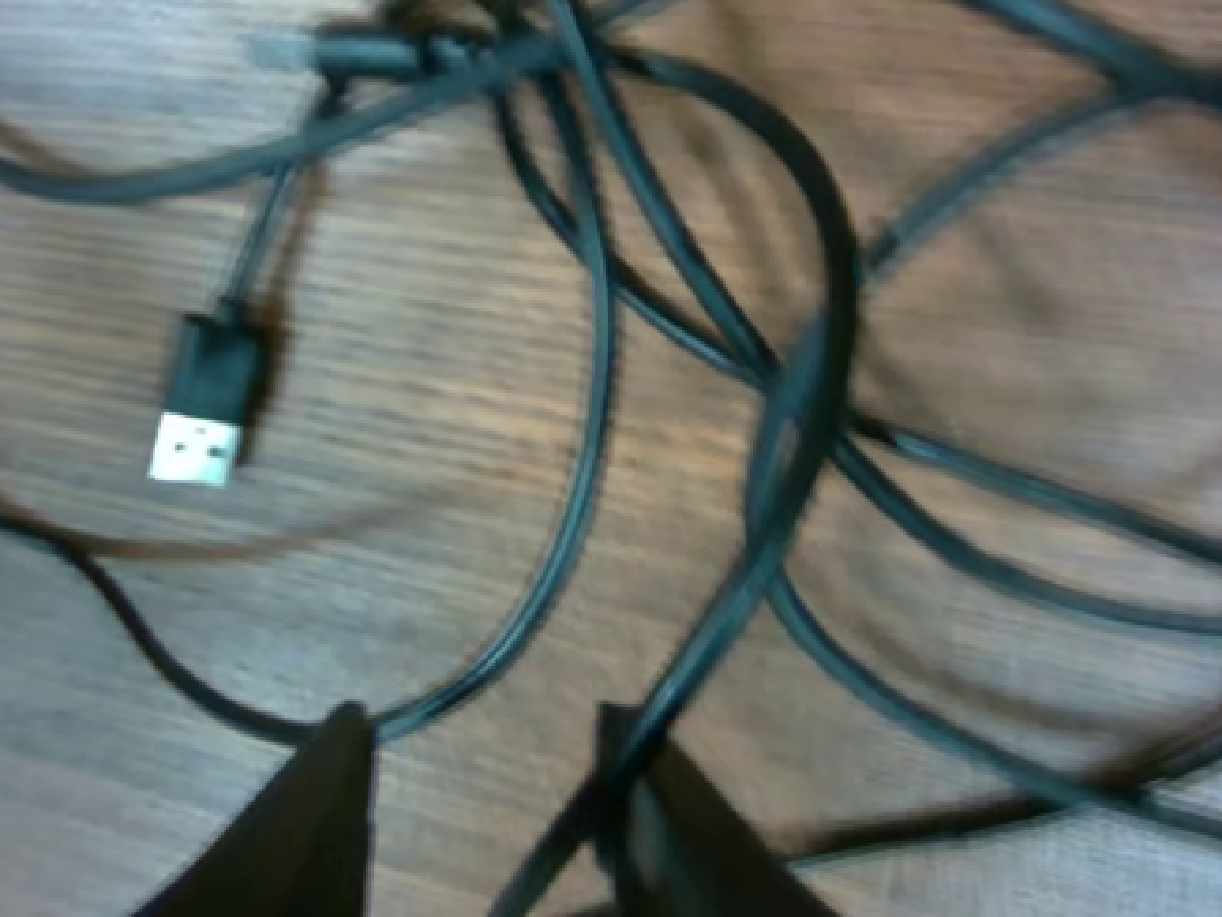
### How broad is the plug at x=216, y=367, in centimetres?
1.4 cm

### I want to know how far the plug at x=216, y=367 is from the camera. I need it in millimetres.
146 mm

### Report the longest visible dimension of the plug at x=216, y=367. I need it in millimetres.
31 mm

